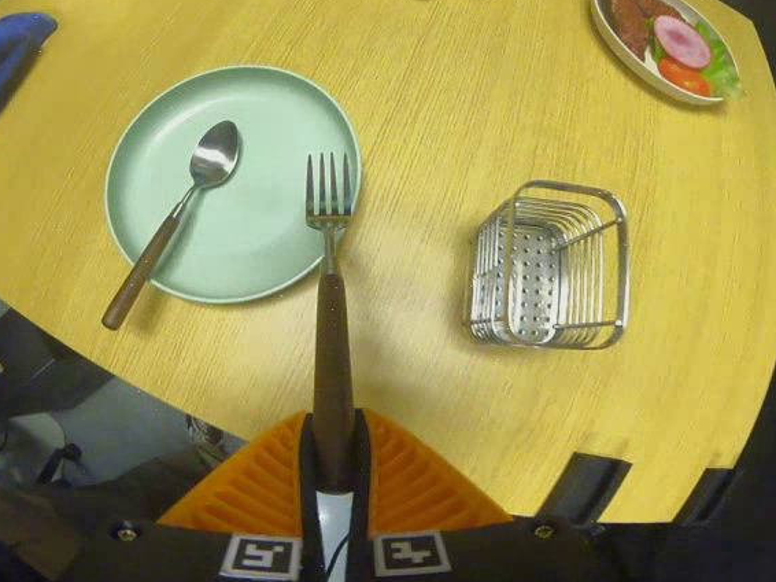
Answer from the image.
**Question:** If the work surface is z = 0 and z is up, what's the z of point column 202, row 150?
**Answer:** 1.7 cm

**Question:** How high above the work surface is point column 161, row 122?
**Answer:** 1.6 cm

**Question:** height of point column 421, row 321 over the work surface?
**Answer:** 0.0 cm

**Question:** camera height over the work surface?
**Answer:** 32.7 cm

